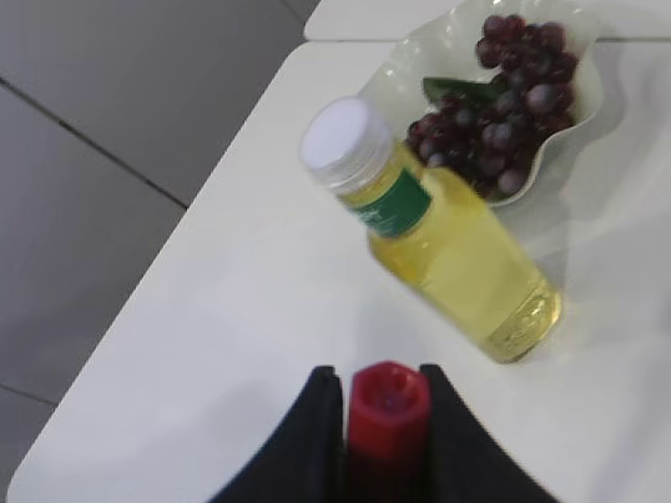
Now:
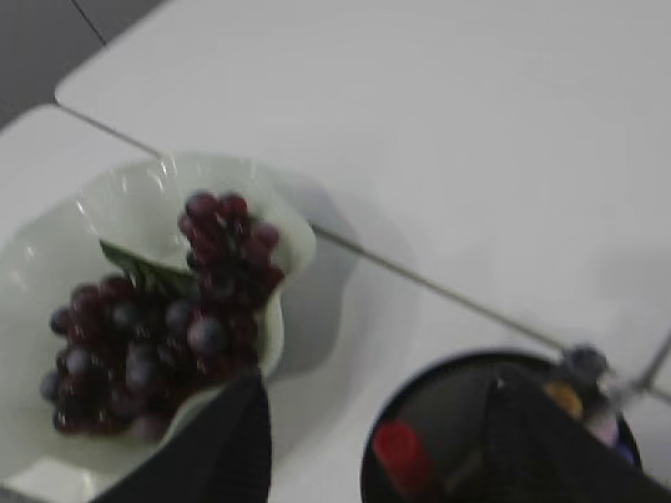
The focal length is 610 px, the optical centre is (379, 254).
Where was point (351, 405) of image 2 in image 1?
[658, 136]
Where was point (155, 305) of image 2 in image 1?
[482, 106]
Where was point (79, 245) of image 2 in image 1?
[393, 104]
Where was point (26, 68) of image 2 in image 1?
[242, 51]
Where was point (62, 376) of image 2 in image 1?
hidden
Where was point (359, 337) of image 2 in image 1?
[648, 93]
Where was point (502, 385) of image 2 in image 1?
on the gripper
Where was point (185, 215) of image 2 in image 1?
[482, 39]
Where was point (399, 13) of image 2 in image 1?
out of view
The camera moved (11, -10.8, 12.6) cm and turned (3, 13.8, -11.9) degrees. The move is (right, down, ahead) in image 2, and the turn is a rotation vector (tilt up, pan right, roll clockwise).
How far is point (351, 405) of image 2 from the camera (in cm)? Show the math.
Match in image 1: (658, 136)
Lens distortion: small
Corrected for the turn = (658, 136) rotated by (-3, -13.8, 11.9) degrees = (508, 217)
Parallax in y = 217 - 405 = -188 px
Pixels from centre = 217 - 254 = -37 px
Depth = (focal length · move down - pixels from centre · move ahead) / parallax = (610 · (-10.8) - (-37) · 12.6) / (-188) = (-6588 - (-466.2)) / (-188) = -6121.8 / (-188) = 32.6 cm
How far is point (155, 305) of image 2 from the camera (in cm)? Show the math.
Match in image 1: (482, 106)
Lens distortion: small
Corrected for the turn = (482, 106) rotated by (-3, -13.8, 11.9) degrees = (359, 150)
Parallax in x = 359 - 155 = 204 px
Pixels from centre = 359 - 379 = -20 px
Depth = (focal length · move right - pixels from centre · move ahead) / parallax = (610 · 11 - (-20) · 12.6) / 204 = (6710 - (-252)) / 204 = 6962 / 204 = 34.1 cm
